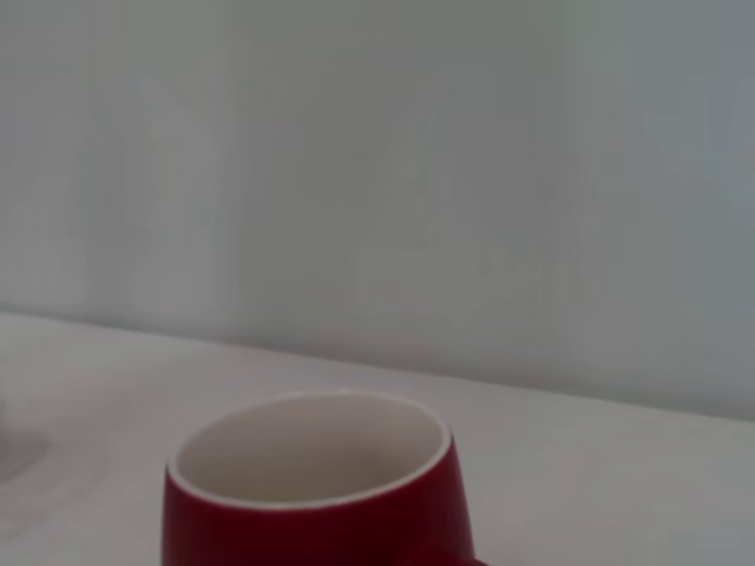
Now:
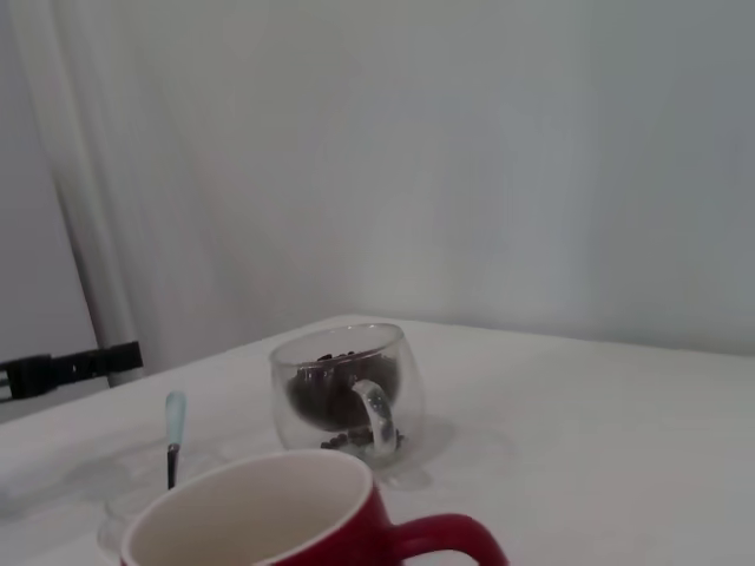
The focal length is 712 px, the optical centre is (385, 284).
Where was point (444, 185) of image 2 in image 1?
[85, 169]
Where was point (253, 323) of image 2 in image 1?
out of view
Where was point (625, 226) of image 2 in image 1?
[268, 232]
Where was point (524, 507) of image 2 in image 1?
[91, 534]
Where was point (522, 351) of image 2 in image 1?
[155, 357]
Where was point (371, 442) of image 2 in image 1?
out of view
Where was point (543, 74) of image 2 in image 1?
[193, 64]
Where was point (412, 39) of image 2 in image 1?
[54, 0]
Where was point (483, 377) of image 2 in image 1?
[101, 385]
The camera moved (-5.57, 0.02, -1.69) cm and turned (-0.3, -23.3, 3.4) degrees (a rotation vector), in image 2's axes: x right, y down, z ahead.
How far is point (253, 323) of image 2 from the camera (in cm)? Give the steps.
In image 1: out of view, so can't triangulate
Estimated depth: about 110.8 cm
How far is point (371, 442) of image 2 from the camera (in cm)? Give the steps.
In image 1: out of view, so can't triangulate
Estimated depth: about 40.9 cm
